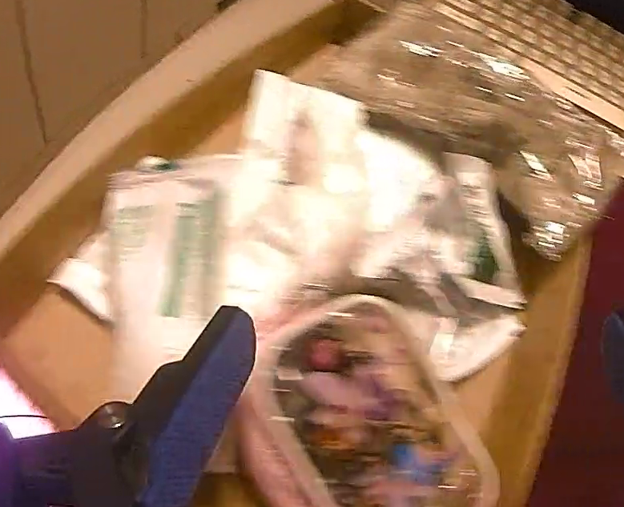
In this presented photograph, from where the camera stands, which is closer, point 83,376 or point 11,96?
point 83,376

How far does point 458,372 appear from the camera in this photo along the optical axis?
19.9cm

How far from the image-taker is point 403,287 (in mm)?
208

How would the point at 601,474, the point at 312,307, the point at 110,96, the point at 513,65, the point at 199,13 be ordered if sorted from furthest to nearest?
1. the point at 199,13
2. the point at 110,96
3. the point at 513,65
4. the point at 601,474
5. the point at 312,307

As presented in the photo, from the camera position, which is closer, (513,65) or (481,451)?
(481,451)

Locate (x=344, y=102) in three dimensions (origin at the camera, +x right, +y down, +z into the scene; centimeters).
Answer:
(1.5, -7.2, 22.9)

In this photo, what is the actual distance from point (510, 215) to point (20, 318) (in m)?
0.252

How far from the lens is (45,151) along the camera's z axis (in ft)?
3.399

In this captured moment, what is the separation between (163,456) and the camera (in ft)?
0.264

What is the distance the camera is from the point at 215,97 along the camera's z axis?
24.7cm

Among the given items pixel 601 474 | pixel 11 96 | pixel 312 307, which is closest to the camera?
pixel 312 307

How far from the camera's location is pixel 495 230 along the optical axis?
236mm

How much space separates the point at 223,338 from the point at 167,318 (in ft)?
0.227

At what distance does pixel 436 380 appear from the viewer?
0.572 feet

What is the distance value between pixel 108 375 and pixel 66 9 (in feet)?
3.121

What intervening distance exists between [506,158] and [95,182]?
207 mm

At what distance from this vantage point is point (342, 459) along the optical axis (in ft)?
0.470

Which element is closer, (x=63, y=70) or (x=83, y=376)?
(x=83, y=376)

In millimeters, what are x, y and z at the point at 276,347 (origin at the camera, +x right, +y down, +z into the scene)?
(-11, 29, 150)

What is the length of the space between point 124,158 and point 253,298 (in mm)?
95

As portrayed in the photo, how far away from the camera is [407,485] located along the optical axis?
151mm

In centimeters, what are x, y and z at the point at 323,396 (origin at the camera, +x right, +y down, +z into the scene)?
(0.2, 4.5, 14.9)

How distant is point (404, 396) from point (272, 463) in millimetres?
53
